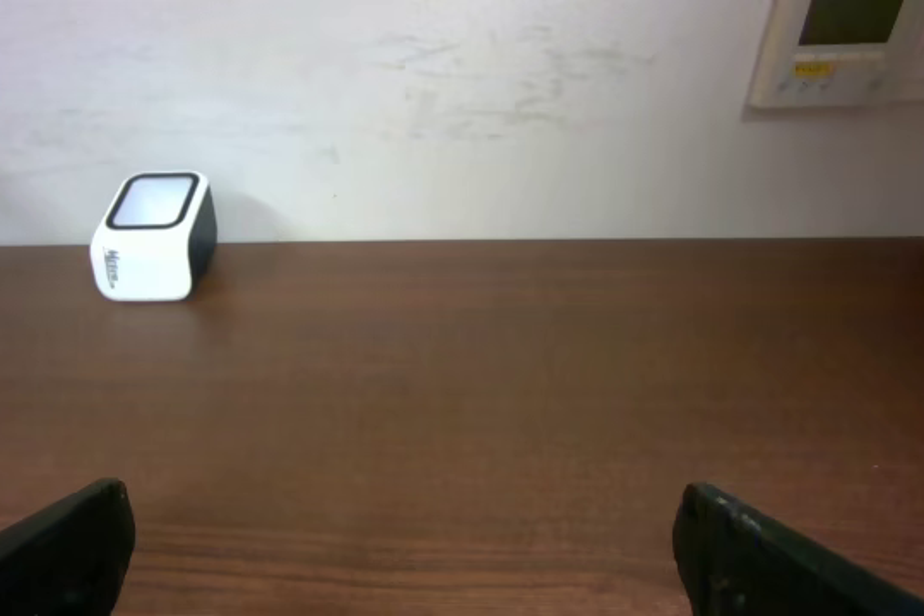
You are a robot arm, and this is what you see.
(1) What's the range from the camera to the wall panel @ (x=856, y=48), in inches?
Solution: 20.4
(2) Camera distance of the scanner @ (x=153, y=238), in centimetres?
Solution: 49.6
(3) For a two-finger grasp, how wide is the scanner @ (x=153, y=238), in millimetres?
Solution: 116
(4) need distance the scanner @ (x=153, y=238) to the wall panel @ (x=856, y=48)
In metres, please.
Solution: 0.676
